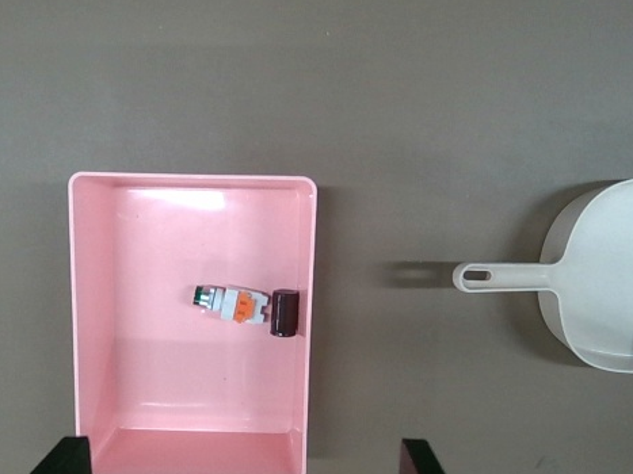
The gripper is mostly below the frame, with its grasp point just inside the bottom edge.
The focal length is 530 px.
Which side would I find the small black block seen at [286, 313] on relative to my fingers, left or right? right
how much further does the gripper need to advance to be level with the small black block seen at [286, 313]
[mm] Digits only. 439
